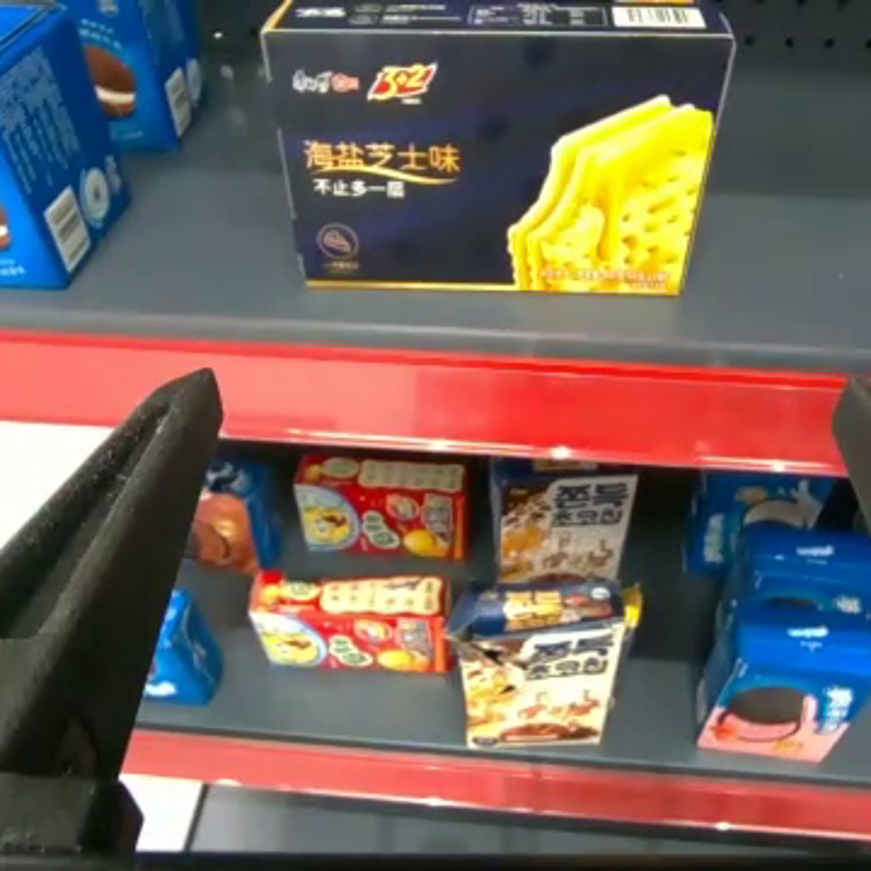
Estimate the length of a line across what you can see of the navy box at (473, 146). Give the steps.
Actual size ≈ 15.4 cm
Edge pixels: (280, 144), (708, 149)
Size in the image = √((708 - 280)² + (149 - 144)²) = 428 px
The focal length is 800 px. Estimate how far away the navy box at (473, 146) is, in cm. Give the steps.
Depth = focal length × actual size / size in the image = 800 × 15.4 / 428 = 28.8 cm
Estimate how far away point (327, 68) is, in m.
0.269
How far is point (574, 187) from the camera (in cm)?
29.4
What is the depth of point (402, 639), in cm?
59.2
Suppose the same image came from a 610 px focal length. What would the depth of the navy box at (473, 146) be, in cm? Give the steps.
Depth = focal length × actual size / size in the image = 610 × 15.4 / 428 = 21.9 cm
